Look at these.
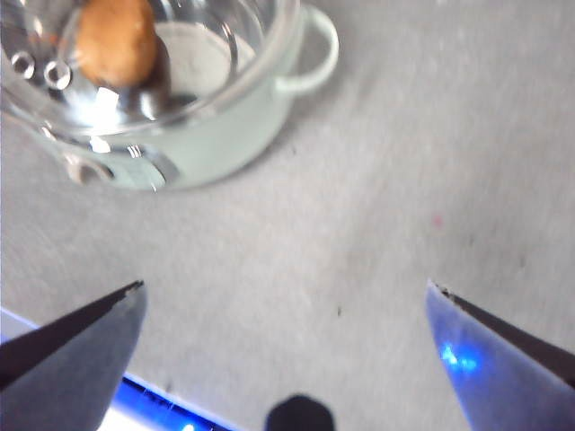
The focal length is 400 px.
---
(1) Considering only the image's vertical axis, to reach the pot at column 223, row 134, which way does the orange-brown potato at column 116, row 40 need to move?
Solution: Down.
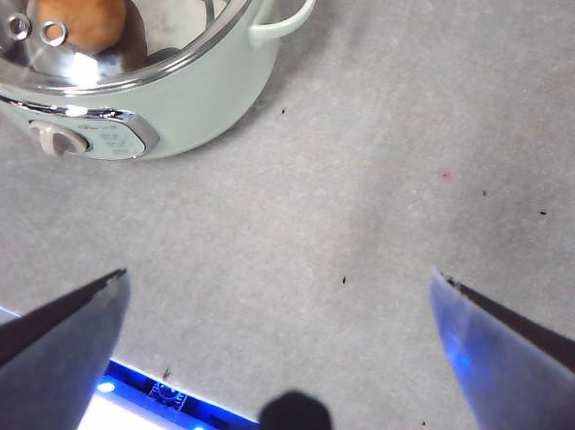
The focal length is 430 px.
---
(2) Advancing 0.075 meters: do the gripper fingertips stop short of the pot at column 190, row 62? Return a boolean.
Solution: True
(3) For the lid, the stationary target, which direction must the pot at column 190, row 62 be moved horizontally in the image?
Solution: Left.
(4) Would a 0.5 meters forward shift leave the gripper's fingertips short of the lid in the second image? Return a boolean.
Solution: False
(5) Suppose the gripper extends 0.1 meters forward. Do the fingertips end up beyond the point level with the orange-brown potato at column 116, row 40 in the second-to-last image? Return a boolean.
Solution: False
